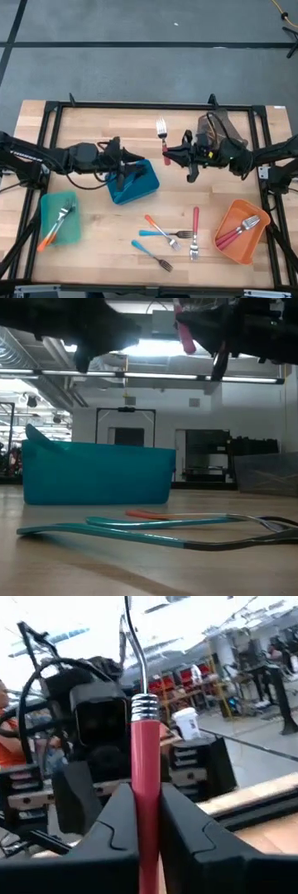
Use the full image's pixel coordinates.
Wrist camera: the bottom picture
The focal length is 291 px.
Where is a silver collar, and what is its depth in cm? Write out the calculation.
Pixel: (144, 707)
Endpoints: (131, 707), (159, 707)
Apparent span = 159 − 131 = 28 px
Real span ≈ 1.0 cm
Depth = focal length × real span ÷ apparent span = 291 × 1.0 ÷ 28 = 10.4 cm
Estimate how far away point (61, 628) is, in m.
4.575
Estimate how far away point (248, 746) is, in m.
4.199
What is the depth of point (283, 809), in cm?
56.4
